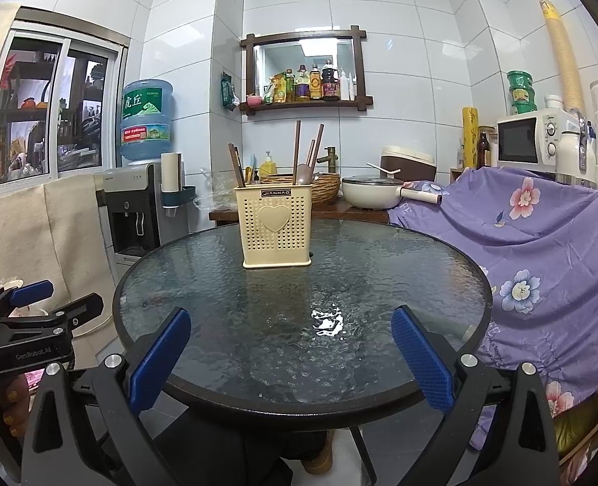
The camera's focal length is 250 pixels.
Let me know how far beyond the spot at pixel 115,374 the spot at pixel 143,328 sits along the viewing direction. 21.7 centimetres
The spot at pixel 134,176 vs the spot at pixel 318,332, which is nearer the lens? the spot at pixel 318,332
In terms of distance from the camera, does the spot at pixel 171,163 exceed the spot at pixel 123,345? yep
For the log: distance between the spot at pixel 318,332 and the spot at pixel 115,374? 25.4 centimetres
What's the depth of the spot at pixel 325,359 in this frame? 24.5 centimetres
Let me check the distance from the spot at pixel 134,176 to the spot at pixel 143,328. 84.5 centimetres
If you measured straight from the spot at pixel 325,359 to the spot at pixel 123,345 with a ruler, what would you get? 24.6 centimetres
